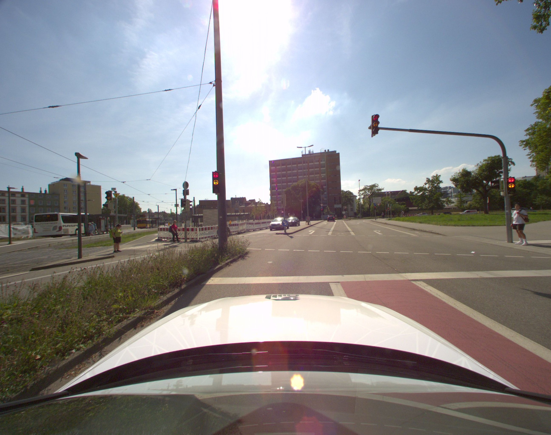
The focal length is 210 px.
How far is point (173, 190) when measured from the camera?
2063cm

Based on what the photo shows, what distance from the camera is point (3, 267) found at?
8395 millimetres

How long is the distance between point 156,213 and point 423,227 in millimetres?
69183

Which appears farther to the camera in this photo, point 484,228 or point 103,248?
point 484,228

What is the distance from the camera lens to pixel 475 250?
8419 mm

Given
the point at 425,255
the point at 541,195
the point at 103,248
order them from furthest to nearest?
the point at 541,195
the point at 103,248
the point at 425,255

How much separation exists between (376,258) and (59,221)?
117ft

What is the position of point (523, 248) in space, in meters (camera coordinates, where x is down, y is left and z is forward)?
(1.31, -10.19, 8.60)

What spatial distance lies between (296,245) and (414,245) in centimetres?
566

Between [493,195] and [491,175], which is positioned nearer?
[491,175]

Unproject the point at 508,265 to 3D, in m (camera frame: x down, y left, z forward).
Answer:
(1.39, -6.51, 5.87)

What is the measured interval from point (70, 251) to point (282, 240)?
538 inches

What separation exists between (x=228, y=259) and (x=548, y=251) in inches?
467

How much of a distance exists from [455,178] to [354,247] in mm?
46966

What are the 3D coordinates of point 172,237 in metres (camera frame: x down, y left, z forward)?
(1.62, 8.38, 16.23)

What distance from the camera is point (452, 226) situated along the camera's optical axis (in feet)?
61.7

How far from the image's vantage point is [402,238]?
41.9ft

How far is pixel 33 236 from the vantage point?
98.4 feet

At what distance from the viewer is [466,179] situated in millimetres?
40242

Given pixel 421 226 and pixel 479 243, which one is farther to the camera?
pixel 421 226

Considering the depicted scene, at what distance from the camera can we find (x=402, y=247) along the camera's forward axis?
9379mm

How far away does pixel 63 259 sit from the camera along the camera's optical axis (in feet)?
31.9

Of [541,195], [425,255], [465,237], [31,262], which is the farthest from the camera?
[541,195]
